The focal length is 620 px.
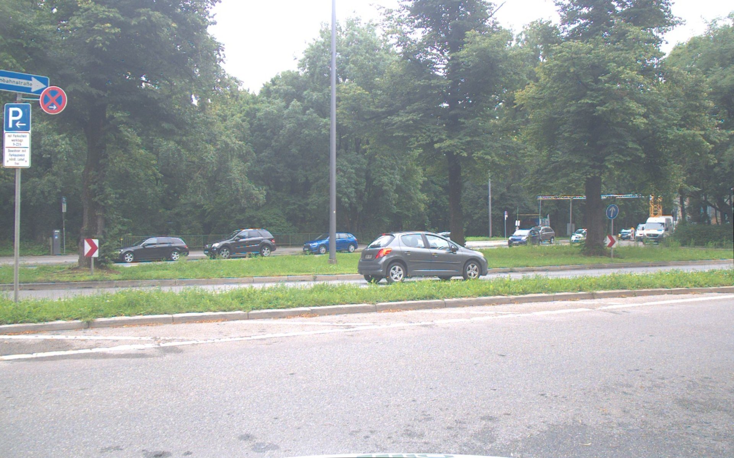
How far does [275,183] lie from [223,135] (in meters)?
8.40

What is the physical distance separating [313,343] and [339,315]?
250cm

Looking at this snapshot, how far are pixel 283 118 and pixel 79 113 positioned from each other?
1338 inches

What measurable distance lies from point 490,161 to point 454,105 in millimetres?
3218

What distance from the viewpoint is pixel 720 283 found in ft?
48.5

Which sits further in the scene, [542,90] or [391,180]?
[391,180]

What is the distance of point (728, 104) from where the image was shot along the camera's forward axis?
1740 inches

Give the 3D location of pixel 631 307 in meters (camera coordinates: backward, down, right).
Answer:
(-11.60, 1.48, 4.86)

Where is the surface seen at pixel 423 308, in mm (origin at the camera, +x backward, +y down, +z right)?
(-11333, 1452, 922)

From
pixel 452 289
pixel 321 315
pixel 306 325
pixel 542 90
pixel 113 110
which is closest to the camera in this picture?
pixel 306 325

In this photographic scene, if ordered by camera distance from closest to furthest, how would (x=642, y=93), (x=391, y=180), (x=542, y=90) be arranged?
1. (x=642, y=93)
2. (x=542, y=90)
3. (x=391, y=180)

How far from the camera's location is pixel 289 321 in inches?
384

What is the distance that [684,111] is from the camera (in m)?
27.3

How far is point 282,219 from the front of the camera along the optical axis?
5242 centimetres

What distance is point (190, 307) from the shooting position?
10.1m

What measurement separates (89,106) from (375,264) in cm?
981

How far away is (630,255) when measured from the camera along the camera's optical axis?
29.2 meters

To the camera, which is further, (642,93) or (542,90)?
(542,90)

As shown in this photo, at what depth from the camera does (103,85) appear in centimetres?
1885

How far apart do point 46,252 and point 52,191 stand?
382 centimetres

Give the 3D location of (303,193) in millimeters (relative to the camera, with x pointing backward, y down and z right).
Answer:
(-56826, -2776, -6429)

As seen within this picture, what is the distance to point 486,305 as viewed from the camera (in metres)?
11.8

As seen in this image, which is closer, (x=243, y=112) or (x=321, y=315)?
(x=321, y=315)
